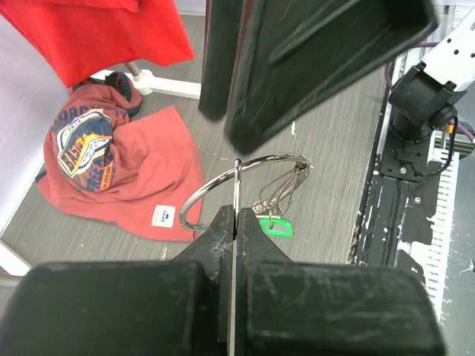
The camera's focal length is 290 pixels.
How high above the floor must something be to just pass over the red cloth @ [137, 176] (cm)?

8.8 centimeters

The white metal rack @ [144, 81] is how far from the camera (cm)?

67.0 centimeters

